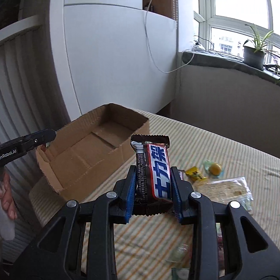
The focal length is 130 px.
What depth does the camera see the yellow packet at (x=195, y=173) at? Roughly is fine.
246 mm

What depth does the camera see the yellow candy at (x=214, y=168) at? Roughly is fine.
243 mm

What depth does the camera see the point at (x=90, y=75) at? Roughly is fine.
318 mm

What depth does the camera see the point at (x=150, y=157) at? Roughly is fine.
115 mm

